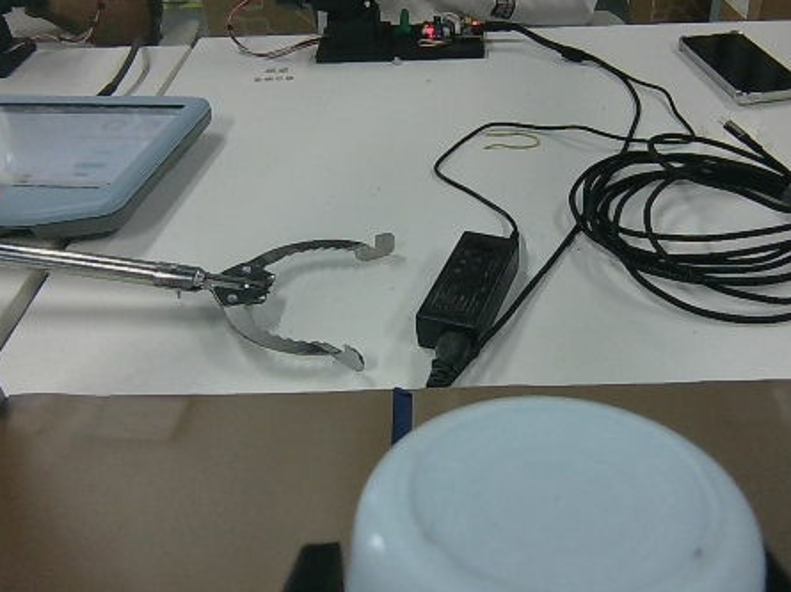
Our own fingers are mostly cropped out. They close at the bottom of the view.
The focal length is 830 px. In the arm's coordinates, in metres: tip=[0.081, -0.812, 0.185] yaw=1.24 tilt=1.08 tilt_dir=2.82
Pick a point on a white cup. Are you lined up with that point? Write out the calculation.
White cup: pixel (555, 555)
Going straight down, the gripper lands at: (530, 578)
Error right in the image ≈ 0.001 m
Error up in the image ≈ -0.027 m (measured in the arm's xy plane; from this camera angle, the point appears above the landing spot)
Image right, in the arm's axes = (cos(yaw), sin(yaw)) = (cos(1.24), sin(1.24)) = (0.325, 0.946)
Image up, in the arm's axes = (-sin(yaw), cos(yaw)) = (-0.946, 0.325)
Move = error right × image right + error up × image up = 0.001 × (0.325, 0.946) + (-0.027) × (-0.946, 0.325) = (0.026, -0.008) m
Target = tip + move = (0.081, -0.812) + (0.026, -0.008) = (0.107, -0.820) m
Length of the move = √(0.026² + (-0.008)²) = 0.027 m
Lined up (within 0.02 m)? 0.027 ≥ 0.02, so no
